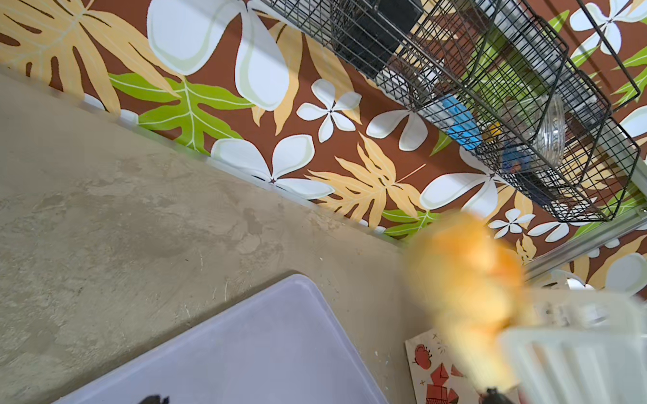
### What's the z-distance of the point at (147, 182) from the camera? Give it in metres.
0.433 m.

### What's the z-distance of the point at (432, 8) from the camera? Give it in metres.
0.406 m.

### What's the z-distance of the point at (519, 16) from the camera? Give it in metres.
0.395 m.

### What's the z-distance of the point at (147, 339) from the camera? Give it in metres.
0.325 m.

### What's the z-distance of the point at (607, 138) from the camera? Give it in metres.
0.515 m.

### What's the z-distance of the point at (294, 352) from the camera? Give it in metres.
0.407 m.

